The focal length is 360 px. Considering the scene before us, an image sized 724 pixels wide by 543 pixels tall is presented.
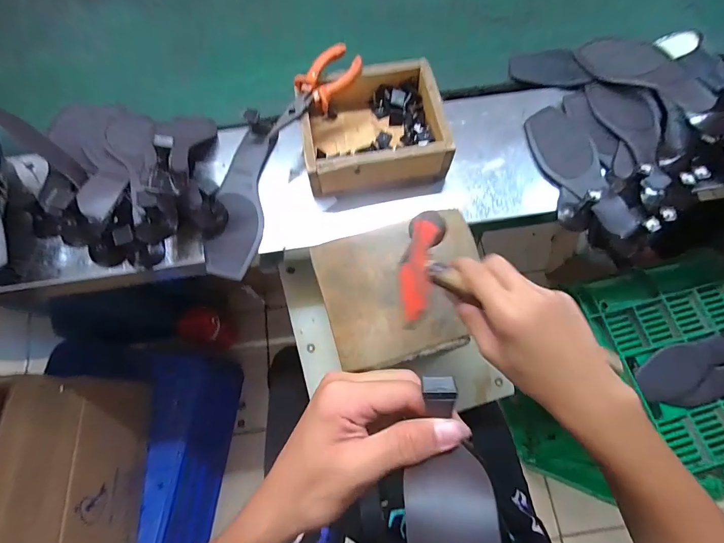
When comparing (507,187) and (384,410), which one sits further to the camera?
(507,187)

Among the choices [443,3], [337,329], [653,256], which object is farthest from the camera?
[653,256]

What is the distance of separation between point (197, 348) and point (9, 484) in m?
0.449

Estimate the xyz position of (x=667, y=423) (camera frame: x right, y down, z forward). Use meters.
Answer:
(0.492, 0.245, 0.590)

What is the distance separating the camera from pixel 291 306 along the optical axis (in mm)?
547

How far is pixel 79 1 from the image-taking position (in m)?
0.703

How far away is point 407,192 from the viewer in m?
0.478

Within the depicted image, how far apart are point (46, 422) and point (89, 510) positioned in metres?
0.195

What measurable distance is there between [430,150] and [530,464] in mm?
1062

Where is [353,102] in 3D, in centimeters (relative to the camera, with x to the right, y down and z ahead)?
(-1.2, -23.6, 51.0)

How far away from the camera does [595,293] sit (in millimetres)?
658

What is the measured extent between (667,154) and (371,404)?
517mm

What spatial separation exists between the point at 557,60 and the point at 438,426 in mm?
605

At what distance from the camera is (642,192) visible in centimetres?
46.9

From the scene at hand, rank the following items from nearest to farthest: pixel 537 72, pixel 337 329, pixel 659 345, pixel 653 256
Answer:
pixel 337 329 < pixel 537 72 < pixel 659 345 < pixel 653 256

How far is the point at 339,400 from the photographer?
0.212 metres

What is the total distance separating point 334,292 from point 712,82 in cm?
56.5

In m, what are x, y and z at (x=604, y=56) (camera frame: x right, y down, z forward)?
(0.352, -0.314, 0.534)

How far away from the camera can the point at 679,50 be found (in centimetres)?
48.9

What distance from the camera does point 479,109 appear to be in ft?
1.723

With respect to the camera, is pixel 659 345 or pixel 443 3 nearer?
pixel 659 345

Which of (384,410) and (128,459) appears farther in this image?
(128,459)

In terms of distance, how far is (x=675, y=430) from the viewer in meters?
0.583
